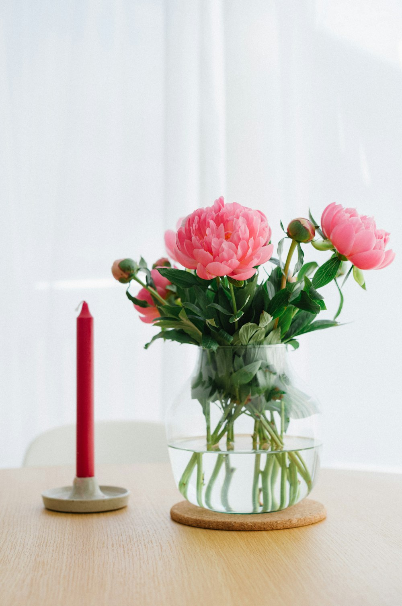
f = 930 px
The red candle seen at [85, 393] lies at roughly 47 inches from the camera.
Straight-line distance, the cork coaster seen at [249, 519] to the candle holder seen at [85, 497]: 9 inches.
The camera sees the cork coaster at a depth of 43 inches.
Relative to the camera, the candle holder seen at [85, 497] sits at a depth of 47 inches.
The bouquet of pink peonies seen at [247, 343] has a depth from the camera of 43 inches.
